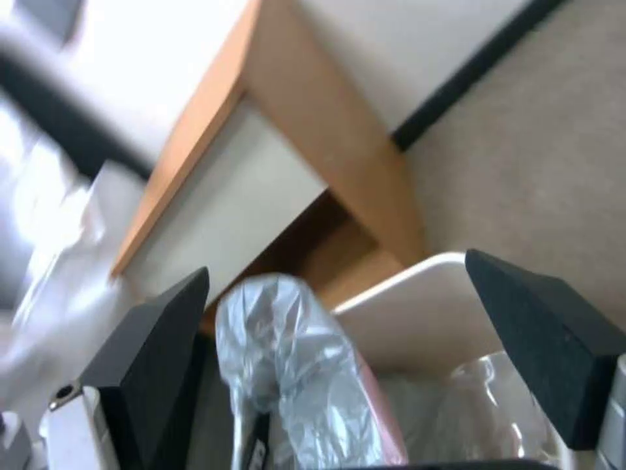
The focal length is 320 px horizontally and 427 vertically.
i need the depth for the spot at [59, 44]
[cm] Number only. 66.4
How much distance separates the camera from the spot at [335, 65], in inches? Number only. 25.8
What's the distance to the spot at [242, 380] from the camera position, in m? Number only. 0.291
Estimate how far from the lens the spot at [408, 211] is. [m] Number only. 0.661
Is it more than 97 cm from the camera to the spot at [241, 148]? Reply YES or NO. NO
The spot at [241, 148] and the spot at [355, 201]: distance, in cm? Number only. 17.4
